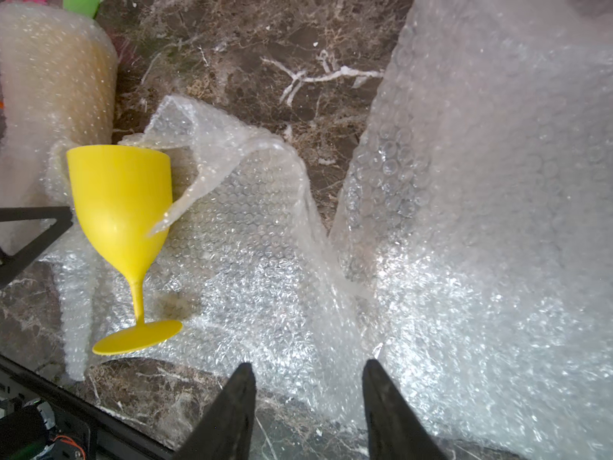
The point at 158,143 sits 0.235 m from the camera.
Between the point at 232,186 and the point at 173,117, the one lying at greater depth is the point at 232,186.
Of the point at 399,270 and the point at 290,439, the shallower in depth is the point at 399,270.
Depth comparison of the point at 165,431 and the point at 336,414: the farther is the point at 165,431.
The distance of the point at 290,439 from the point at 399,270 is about 0.186 m.
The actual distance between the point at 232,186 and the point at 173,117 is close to 0.077 m.
